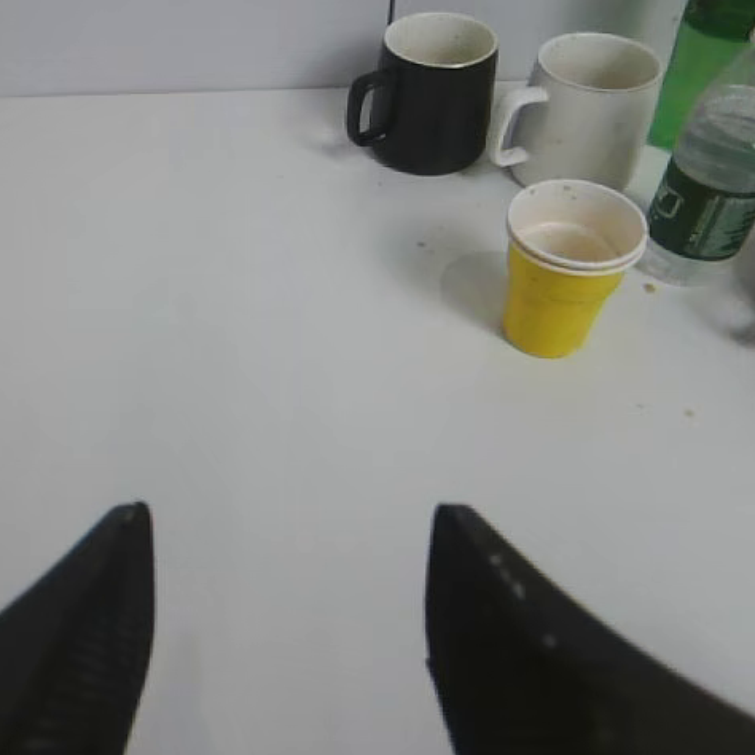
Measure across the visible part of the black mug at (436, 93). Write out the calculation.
True size ≈ 10.3 cm
Opposite edges: (352, 83), (491, 101)
Apparent size = √((491 - 352)² + (101 - 83)²) = 140 px
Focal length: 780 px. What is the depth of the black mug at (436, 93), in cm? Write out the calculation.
Distance = focal length · true size / apparent size = 780 · 10.3 / 140 = 57.4 cm
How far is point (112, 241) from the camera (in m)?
0.536
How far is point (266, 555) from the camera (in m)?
0.376
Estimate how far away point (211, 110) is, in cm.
64.8
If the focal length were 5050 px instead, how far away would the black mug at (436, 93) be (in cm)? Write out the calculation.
Distance = focal length · true size / apparent size = 5050 · 10.3 / 140 = 371.5 cm
